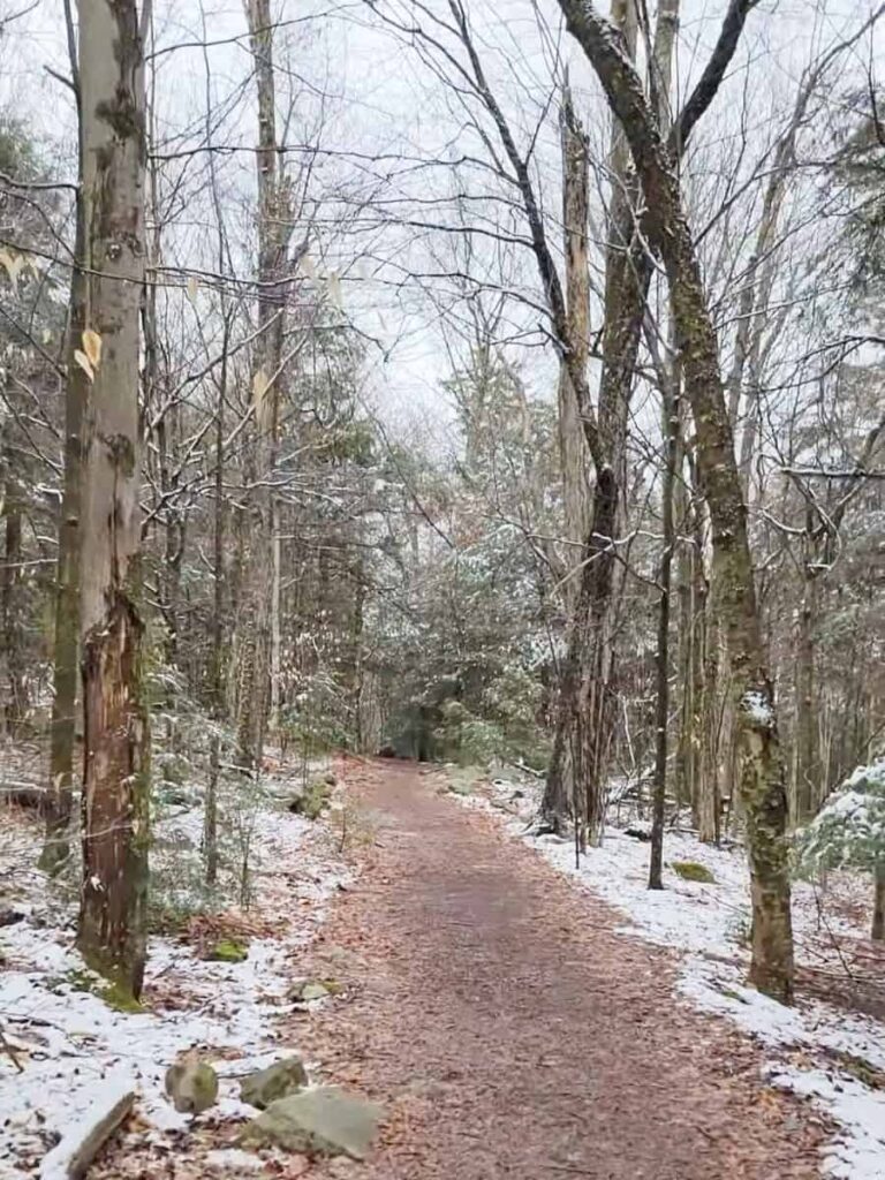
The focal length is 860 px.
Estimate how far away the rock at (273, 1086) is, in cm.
324.6
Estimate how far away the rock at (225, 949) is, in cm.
483.6
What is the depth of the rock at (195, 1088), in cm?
310.5
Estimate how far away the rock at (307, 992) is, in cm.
445.5
